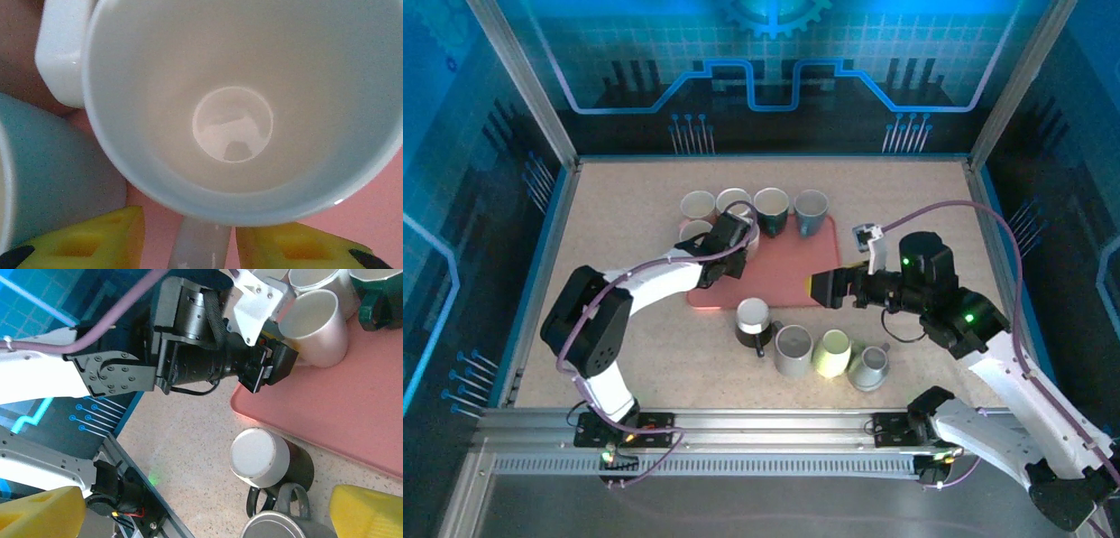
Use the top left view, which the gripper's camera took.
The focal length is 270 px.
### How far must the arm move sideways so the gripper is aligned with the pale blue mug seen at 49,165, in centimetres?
Left by 4.3 centimetres.

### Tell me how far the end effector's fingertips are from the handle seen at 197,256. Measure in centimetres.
About 1.3 centimetres.

